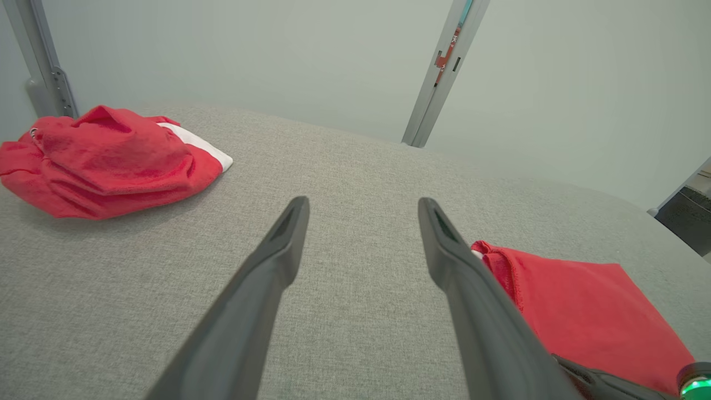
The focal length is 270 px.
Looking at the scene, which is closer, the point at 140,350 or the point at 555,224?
the point at 140,350

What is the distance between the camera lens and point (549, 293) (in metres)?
0.232

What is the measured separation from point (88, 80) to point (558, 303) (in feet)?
3.643

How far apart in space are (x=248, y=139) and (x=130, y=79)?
623 mm

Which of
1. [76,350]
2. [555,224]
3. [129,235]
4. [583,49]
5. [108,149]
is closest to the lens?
[76,350]

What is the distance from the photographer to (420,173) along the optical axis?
1.334 feet

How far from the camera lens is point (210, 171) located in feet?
0.894

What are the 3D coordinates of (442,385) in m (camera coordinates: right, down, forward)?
(0.064, 0.142, 0.193)

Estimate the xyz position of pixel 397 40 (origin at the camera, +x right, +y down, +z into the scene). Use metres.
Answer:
(0.106, -0.365, 0.652)

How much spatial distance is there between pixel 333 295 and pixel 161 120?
302 millimetres

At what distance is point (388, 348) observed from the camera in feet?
0.663

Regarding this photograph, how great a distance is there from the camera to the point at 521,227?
352mm

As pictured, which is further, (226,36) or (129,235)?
(226,36)

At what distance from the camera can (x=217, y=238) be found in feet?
0.772

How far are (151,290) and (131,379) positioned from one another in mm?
58

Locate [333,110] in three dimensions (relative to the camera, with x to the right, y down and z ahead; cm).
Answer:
(-6.0, -22.5, 75.9)

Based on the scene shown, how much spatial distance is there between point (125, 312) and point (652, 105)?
1.194 metres

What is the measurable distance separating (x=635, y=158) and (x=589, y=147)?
178 millimetres

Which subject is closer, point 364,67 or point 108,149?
point 108,149

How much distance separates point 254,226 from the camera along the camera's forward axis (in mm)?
254

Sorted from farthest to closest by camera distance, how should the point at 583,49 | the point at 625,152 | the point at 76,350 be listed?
the point at 625,152
the point at 583,49
the point at 76,350

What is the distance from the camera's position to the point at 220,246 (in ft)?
0.756

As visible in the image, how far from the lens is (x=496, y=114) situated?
75.7 centimetres
